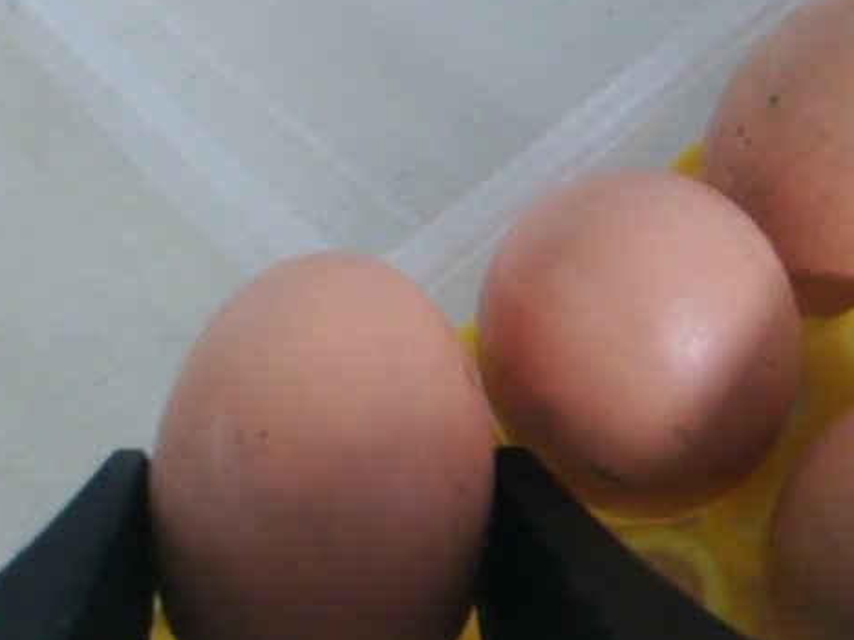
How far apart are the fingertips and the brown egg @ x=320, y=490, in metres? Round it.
0.03 m, roughly.
